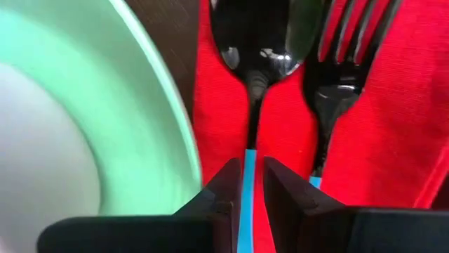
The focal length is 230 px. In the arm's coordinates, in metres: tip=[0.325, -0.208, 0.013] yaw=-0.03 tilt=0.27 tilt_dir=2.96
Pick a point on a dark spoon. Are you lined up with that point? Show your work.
Dark spoon: pixel (264, 29)
Where the gripper would land: (250, 165)
Gap right in the picture: about 0.003 m
Gap up in the picture: about 0.061 m
Picture right, in the arm's axes = (cos(yaw), sin(yaw)) = (cos(-0.03), sin(-0.03)) = (1.000, -0.030)
Picture up, in the arm's axes = (-sin(yaw), cos(yaw)) = (0.030, 1.000)
Move = gap right * picture right + gap up * picture up = 0.003 * (1.000, -0.030) + 0.061 * (0.030, 1.000) = (0.005, 0.061) m
Goal = tip + move = (0.325, -0.208) + (0.005, 0.061) = (0.330, -0.147) m
Length of the move = sqrt(0.005^2 + 0.061^2) = 0.061 m
Lined up (within 0.02 m)? 0.061 >= 0.02, so no
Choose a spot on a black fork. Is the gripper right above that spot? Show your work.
Black fork: pixel (334, 78)
Where the gripper would land: (250, 165)
Gap right in the picture: about 0.032 m
Gap up in the picture: about 0.042 m
Picture right, in the arm's axes = (cos(yaw), sin(yaw)) = (cos(-0.03), sin(-0.03)) = (1.000, -0.030)
Picture up, in the arm's axes = (-sin(yaw), cos(yaw)) = (0.030, 1.000)
Move = gap right * picture right + gap up * picture up = 0.032 * (1.000, -0.030) + 0.042 * (0.030, 1.000) = (0.033, 0.041) m
Goal = tip + move = (0.325, -0.208) + (0.033, 0.041) = (0.358, -0.167) m
Length of the move = sqrt(0.033^2 + 0.041^2) = 0.053 m
Lined up (within 0.02 m)? 0.053 >= 0.02, so no
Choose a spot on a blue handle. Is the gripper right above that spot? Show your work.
Blue handle: pixel (245, 229)
Where the gripper would land: (250, 165)
Gap right in the picture: about -0.001 m
Gap up in the picture: about -0.037 m
Picture right, in the arm's axes = (cos(yaw), sin(yaw)) = (cos(-0.03), sin(-0.03)) = (1.000, -0.030)
Picture up, in the arm's axes = (-sin(yaw), cos(yaw)) = (0.030, 1.000)
Move = gap right * picture right + gap up * picture up = -0.001 * (1.000, -0.030) + (-0.037) * (0.030, 1.000) = (-0.002, -0.037) m
Goal = tip + move = (0.325, -0.208) + (-0.002, -0.037) = (0.323, -0.245) m
Length of the move = sqrt((-0.002)^2 + (-0.037)^2) = 0.037 m
Lined up (within 0.02 m)? 0.037 >= 0.02, so no
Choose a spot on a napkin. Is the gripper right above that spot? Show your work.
Napkin: pixel (387, 164)
Where the gripper would land: (250, 165)
Gap right in the picture: about 0.059 m
Gap up in the picture: about 0.007 m
Picture right, in the arm's axes = (cos(yaw), sin(yaw)) = (cos(-0.03), sin(-0.03)) = (1.000, -0.030)
Picture up, in the arm's axes = (-sin(yaw), cos(yaw)) = (0.030, 1.000)
Move = gap right * picture right + gap up * picture up = 0.059 * (1.000, -0.030) + 0.007 * (0.030, 1.000) = (0.059, 0.005) m
Goal = tip + move = (0.325, -0.208) + (0.059, 0.005) = (0.384, -0.203) m
Length of the move = sqrt(0.059^2 + 0.005^2) = 0.059 m
Lined up (within 0.02 m)? 0.059 >= 0.02, so no
